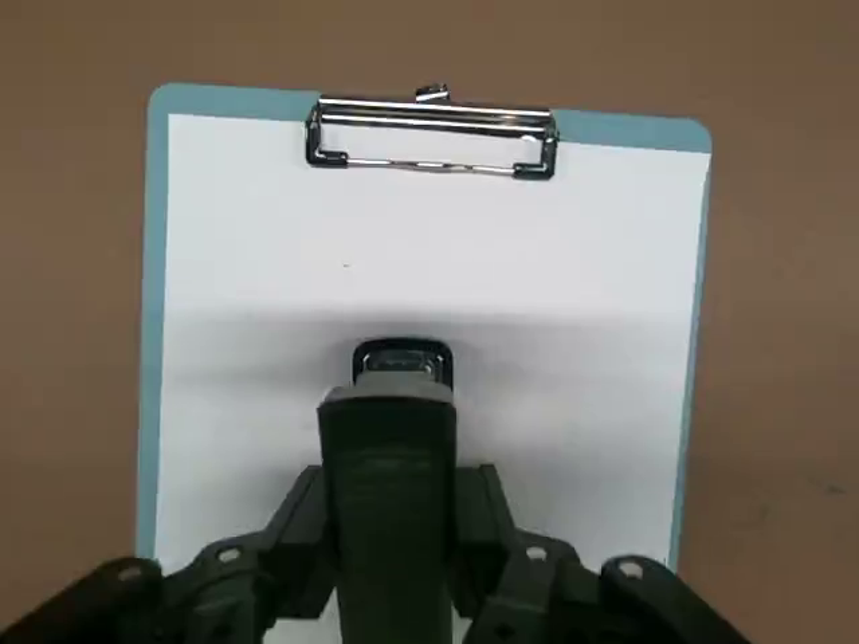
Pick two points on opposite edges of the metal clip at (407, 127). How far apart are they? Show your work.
Physical size ~ 9.6 cm
Endpoints: (306, 121), (558, 136)
Size in pixels = sqrt((558 - 306)**2 + (136 - 121)**2) = 252 px
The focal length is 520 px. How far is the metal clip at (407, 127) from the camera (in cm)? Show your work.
Depth = focal length * physical size / size in pixels = 520 * 9.6 / 252 = 19.8 cm
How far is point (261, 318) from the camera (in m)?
0.204
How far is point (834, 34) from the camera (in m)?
0.208
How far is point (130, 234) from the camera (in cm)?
20.3
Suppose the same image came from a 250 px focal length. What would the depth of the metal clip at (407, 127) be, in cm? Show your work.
Depth = focal length * physical size / size in pixels = 250 * 9.6 / 252 = 9.5 cm
